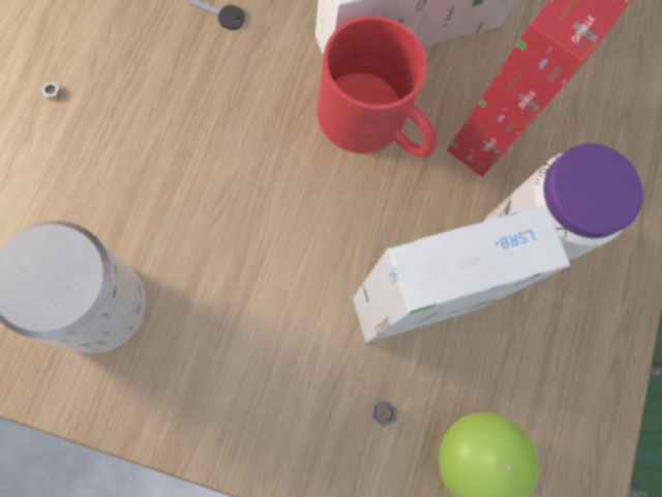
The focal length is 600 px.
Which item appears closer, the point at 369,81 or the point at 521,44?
the point at 521,44

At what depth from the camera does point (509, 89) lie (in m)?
0.410

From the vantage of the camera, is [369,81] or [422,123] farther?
[369,81]

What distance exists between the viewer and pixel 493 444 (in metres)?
0.409

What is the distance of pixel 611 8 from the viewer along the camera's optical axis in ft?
1.178

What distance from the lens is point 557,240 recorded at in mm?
338

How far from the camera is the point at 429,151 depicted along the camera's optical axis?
0.474 m

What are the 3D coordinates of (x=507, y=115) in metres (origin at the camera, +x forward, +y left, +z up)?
(0.433, -0.127, 0.096)

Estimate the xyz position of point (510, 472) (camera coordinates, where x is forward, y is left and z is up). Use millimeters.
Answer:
(403, -120, -150)

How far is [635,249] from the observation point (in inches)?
20.49

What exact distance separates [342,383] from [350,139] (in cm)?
19.8

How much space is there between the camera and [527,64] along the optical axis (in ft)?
1.247

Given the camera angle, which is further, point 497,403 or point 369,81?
point 369,81

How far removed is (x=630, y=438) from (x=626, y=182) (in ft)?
0.731

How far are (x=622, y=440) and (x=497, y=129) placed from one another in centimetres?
26.5

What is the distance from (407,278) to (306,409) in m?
0.185

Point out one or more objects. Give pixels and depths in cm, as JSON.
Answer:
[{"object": "jar", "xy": [581, 196], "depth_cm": 37.6}, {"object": "nut", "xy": [392, 416], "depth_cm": 46.0}, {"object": "mug", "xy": [372, 77], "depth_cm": 53.6}, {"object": "can", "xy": [68, 288], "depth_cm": 36.4}]

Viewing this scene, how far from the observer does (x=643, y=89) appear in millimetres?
562
